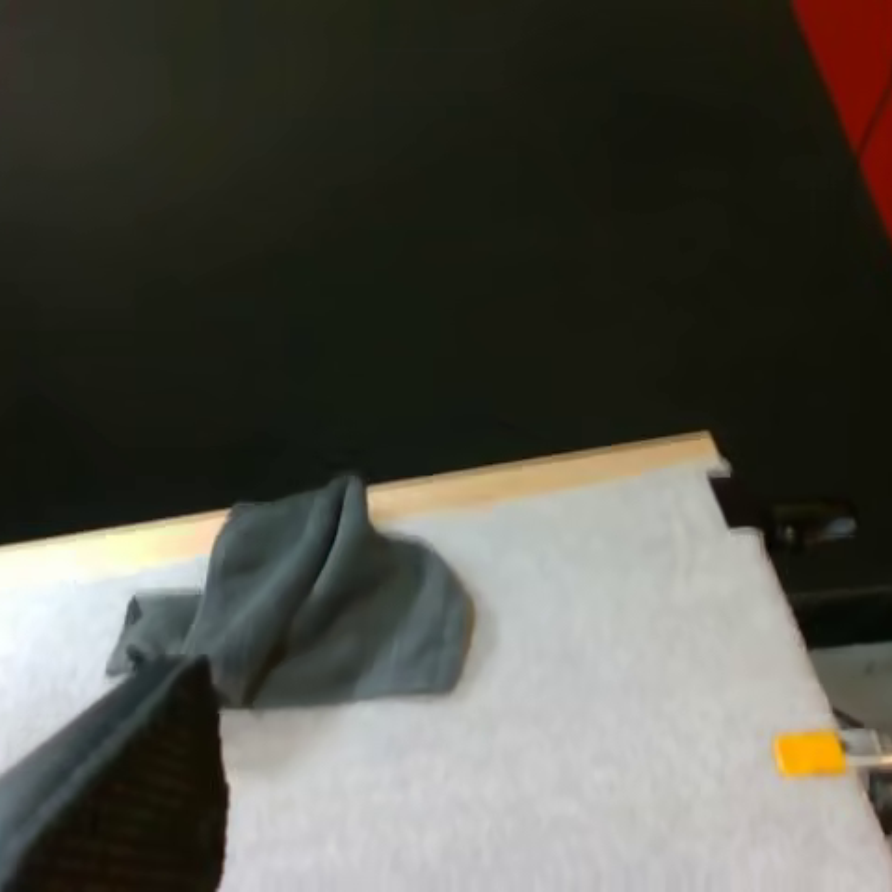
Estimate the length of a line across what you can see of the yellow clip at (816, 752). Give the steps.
True size ≈ 3.4 cm
Edge pixels: (775, 755), (844, 751)
Apparent size = √((844 - 775)² + (755 - 751)²) = 69 px
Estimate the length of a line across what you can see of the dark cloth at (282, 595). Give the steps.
True size ≈ 22.1 cm
Edge pixels: (127, 611), (456, 578)
Apparent size = √((456 - 127)² + (611 - 578)²) = 331 px
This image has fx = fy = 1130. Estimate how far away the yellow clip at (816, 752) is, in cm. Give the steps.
Distance from the camera = focal length · true size / apparent size = 1130 · 3.4 / 69 = 55.7 cm
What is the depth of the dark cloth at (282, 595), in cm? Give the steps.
Distance from the camera = focal length · true size / apparent size = 1130 · 22.1 / 331 = 75.4 cm
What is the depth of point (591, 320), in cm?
136.4
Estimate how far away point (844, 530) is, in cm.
80.1
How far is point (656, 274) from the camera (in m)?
1.340
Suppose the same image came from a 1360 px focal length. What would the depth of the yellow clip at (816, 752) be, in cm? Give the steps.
Distance from the camera = focal length · true size / apparent size = 1360 · 3.4 / 69 = 67.0 cm
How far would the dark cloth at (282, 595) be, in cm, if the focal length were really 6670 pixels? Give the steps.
Distance from the camera = focal length · true size / apparent size = 6670 · 22.1 / 331 = 445.3 cm
